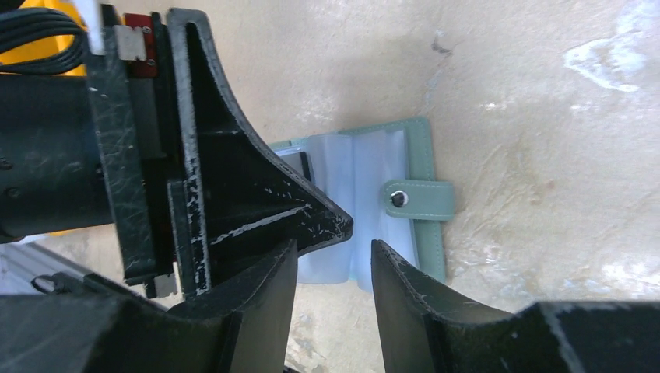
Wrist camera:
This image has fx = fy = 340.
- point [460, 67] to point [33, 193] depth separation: 8.3cm
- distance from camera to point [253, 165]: 13.7cm
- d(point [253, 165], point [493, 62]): 13.7cm
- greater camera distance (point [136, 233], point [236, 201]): point [236, 201]
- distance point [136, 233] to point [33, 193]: 3.2cm
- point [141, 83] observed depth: 10.3cm
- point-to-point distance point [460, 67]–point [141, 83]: 15.7cm
